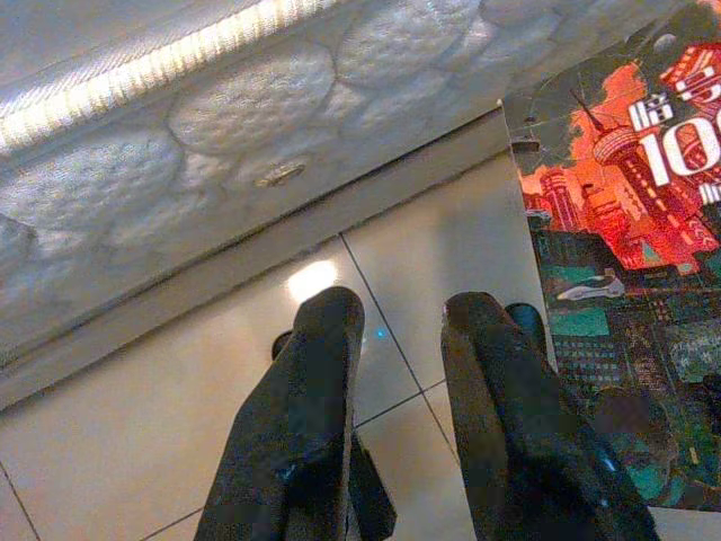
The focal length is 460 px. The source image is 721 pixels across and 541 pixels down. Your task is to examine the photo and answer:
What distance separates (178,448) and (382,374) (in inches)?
12.06

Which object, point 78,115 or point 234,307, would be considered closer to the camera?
point 78,115

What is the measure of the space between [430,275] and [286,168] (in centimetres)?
42.1

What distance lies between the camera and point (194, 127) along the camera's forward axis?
179 mm

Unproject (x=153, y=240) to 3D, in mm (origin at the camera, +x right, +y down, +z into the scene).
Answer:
(-122, -18, 262)

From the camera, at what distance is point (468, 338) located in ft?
0.27

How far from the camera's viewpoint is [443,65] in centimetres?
21.9

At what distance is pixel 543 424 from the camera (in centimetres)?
6.3

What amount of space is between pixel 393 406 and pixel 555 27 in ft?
1.83

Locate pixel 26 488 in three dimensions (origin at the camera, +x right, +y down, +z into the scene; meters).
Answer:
(-0.467, 0.298, 0.629)

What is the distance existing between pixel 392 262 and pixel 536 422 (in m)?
0.59

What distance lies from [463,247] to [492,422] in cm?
60.3

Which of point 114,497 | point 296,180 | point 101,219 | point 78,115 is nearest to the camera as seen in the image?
point 78,115

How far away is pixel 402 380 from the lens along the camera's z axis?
0.67 meters

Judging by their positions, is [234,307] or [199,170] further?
[234,307]

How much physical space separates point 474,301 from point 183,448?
2.175ft

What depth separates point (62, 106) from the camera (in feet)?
0.44

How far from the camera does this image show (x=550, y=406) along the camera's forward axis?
6.5 cm

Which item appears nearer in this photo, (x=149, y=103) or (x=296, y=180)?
(x=149, y=103)

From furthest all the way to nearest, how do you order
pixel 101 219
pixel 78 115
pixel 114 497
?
1. pixel 114 497
2. pixel 101 219
3. pixel 78 115

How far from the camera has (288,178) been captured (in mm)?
277

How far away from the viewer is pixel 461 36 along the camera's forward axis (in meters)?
0.20

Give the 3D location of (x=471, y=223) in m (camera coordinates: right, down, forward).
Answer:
(0.152, -0.069, 0.655)
